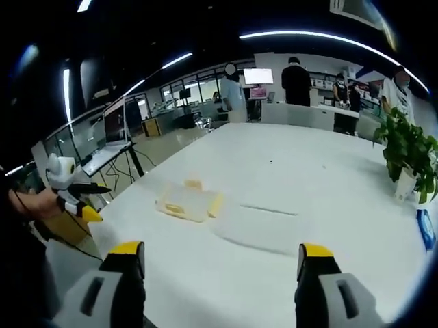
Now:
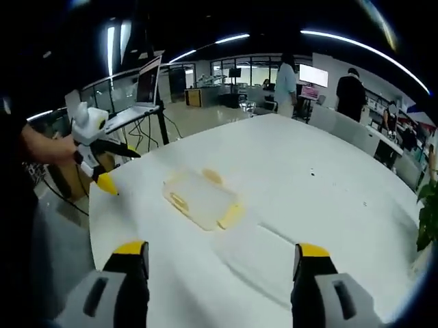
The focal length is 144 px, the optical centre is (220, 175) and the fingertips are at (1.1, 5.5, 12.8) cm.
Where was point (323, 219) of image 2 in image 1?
[292, 188]
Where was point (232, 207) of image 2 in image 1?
[217, 200]
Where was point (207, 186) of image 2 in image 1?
[192, 192]
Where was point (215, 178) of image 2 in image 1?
[196, 185]
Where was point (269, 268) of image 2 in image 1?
[259, 232]
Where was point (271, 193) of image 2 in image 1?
[243, 183]
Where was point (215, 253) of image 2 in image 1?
[213, 233]
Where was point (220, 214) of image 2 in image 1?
[209, 208]
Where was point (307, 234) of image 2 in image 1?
[282, 202]
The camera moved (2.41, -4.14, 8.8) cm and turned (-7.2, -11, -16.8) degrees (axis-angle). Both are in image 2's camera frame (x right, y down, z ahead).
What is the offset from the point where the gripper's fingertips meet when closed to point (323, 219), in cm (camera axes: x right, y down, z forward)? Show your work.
Same point in image 1: (292, 188)
Lens distortion: too large to triangulate
Depth ≈ 25.4 cm
Right of the camera ≈ 23.3 cm
Down from the camera ≈ 9.7 cm
Offset = (right, down, depth) - fingertips = (23.3, 9.7, 25.4) - (1.1, 5.5, 12.8) = (22.2, 4.2, 12.6) cm
Between the fingers? no
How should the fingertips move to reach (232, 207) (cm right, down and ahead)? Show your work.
Same point in image 1: (217, 200)
Lens distortion: small
With the camera's turn undone = (217, 200) rotated by (7.2, 11, 16.8) degrees = (240, 184)
Disparity in y = 184 - 207 = -23 px
Pixels from centre = 184 - 175 = 9 px
Depth = (focal length * move down - pixels from centre * move ahead) / disparity = (144 * (-4.14) - 9 * 8.8) / (-23) = (-596.16 - 79.2) / (-23) = -675.36 / (-23) = 29.4 cm
Right of the camera ≈ 2.6 cm
Down from the camera ≈ 6.5 cm
Offset = (right, down, depth) - fingertips = (2.6, 6.5, 29.4) - (1.1, 5.5, 12.8) = (1.5, 1.0, 16.6) cm
Between the fingers? no
